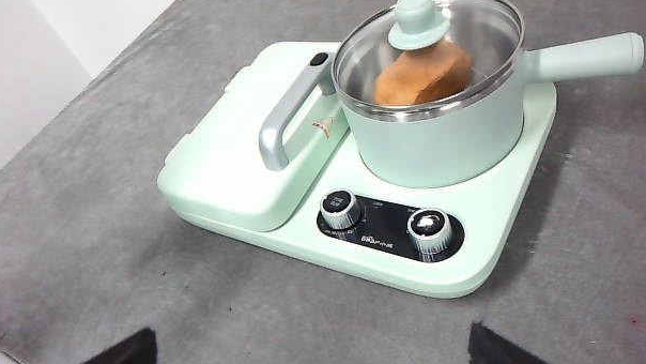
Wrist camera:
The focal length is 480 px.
Relative to the claw's center line in the wrist camera, how far up or down is the lid at column 432, row 50? Measure in centimetres. Digits only. Use signs: + is down. -> -6.3
From the wrist camera view, is the potato at column 425, row 75 on the gripper's left side? Answer yes or no. -> No
Which vertical adjustment, up or down in the camera picture, aims the jaws straight at the potato at column 425, row 75? -> up
Robot, how far forward along the gripper's pointing direction is the potato at column 425, row 75 from your fingertips? Measure in centimetres. Digits only. -> 31.1
